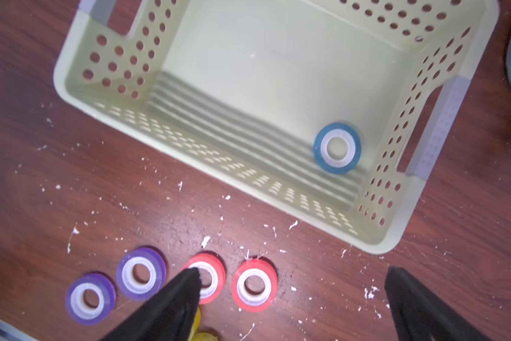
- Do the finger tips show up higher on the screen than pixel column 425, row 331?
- yes
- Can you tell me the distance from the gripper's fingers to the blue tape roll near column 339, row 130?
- ~178 millimetres
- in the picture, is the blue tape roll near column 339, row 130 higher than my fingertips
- yes
